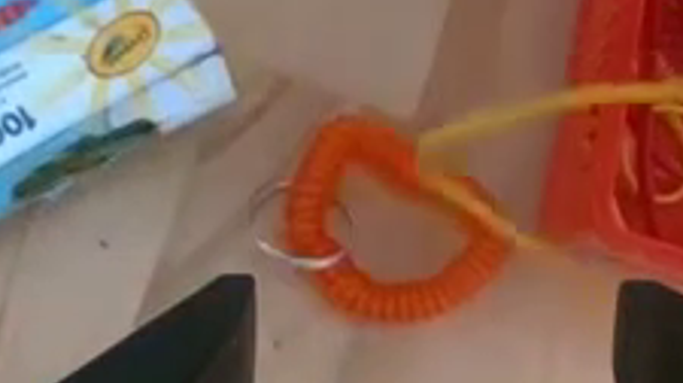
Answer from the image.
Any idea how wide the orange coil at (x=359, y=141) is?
about 4.9 cm
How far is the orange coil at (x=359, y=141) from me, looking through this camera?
about 22.9 cm
